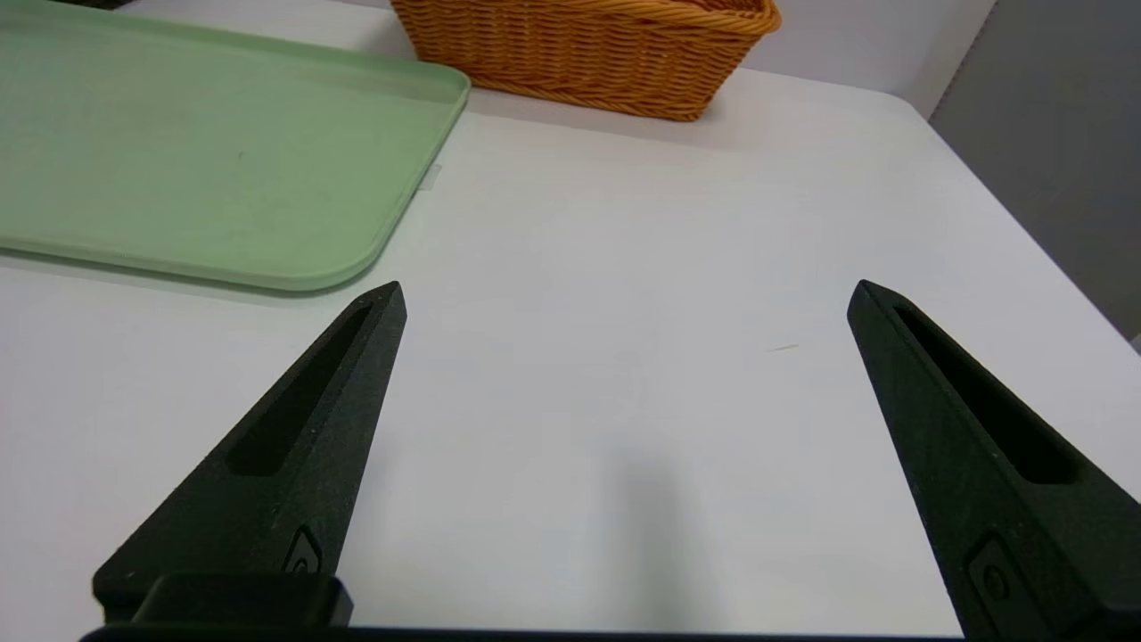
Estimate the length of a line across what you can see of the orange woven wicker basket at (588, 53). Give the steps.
True size ≈ 23.4 cm
Edges: (425, 61), (741, 61)
Size in pixels = 741 - 425 = 316 px
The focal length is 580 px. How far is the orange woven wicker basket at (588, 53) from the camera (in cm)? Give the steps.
Depth = focal length × true size / size in pixels = 580 × 23.4 / 316 = 42.9 cm
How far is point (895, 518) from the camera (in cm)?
21.5
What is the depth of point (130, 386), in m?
0.211
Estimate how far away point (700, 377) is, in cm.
25.5
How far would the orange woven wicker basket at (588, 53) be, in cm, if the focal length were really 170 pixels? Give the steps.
Depth = focal length × true size / size in pixels = 170 × 23.4 / 316 = 12.6 cm
